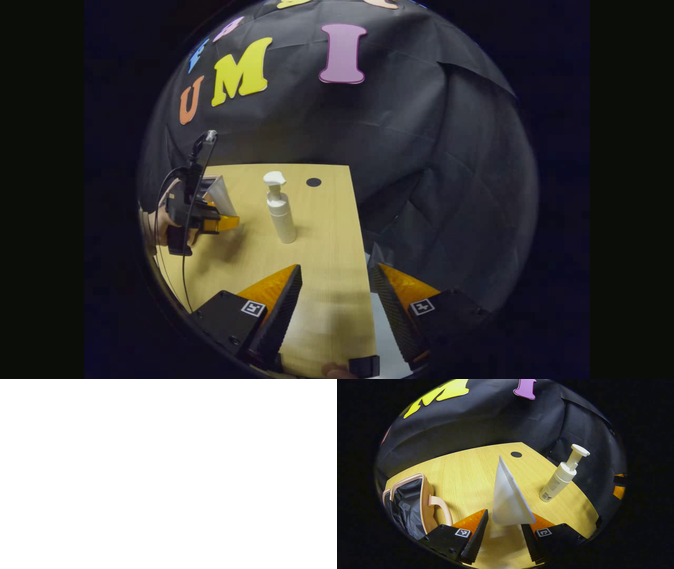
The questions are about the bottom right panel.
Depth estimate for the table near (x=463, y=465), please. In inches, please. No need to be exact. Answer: 11 in.
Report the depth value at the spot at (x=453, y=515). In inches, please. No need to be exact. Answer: 6 in.
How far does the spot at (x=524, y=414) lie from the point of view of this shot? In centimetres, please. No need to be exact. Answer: 34 cm.
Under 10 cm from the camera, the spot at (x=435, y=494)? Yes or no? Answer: No.
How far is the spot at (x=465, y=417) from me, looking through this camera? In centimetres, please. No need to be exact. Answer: 24 cm.
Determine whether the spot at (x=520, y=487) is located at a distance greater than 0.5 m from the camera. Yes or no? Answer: No.
